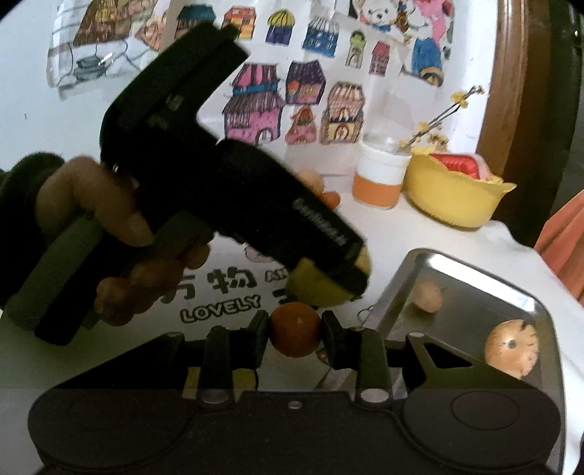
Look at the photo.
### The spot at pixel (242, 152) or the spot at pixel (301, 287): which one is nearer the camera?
the spot at pixel (242, 152)

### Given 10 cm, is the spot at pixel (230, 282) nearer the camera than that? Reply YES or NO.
NO

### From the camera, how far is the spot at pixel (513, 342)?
15.2 cm

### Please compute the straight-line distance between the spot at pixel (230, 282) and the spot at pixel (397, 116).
40.8 cm

